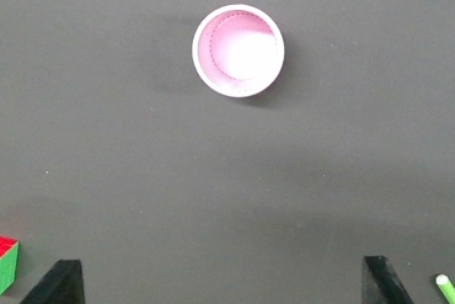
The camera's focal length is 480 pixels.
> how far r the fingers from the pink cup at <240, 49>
40.8 cm
